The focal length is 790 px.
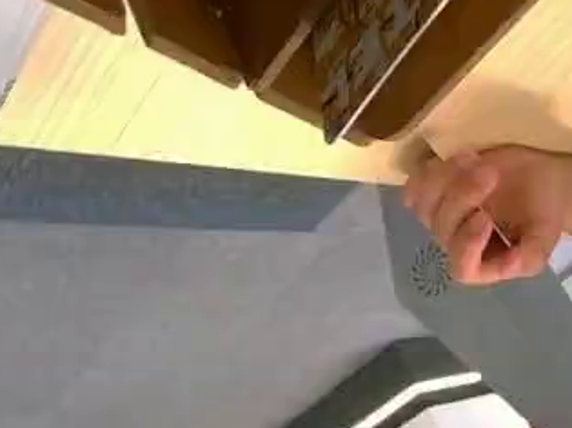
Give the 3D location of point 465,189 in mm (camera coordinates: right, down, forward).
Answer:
(104, -14, 447)

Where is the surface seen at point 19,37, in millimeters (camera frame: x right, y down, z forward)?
(-81, -53, 260)

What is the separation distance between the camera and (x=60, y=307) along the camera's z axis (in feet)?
6.845

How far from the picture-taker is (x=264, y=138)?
40.3 cm

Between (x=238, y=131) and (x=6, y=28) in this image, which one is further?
(x=238, y=131)

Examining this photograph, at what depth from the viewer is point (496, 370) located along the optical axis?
4.033ft

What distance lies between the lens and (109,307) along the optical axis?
7.164 feet

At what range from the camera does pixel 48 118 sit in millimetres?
334

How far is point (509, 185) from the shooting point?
1.569 feet

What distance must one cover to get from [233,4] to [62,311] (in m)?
2.043

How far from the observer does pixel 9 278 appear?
1.892 metres

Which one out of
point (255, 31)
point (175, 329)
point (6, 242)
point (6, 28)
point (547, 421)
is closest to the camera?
point (255, 31)

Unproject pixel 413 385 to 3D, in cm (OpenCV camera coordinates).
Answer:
(55.5, 74.8, 333.4)

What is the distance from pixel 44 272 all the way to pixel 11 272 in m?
0.076

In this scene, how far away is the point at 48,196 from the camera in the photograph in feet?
5.517

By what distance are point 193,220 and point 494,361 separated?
0.946 meters

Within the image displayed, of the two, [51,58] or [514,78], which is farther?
[514,78]

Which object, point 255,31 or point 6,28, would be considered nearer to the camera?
point 255,31

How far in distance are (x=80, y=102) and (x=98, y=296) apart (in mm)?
1840

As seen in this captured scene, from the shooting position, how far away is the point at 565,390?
1.130 m

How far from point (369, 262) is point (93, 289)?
92.1 centimetres

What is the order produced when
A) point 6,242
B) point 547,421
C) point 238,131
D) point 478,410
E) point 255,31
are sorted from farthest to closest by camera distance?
point 478,410
point 6,242
point 547,421
point 238,131
point 255,31

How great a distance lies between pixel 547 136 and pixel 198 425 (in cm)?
308.1
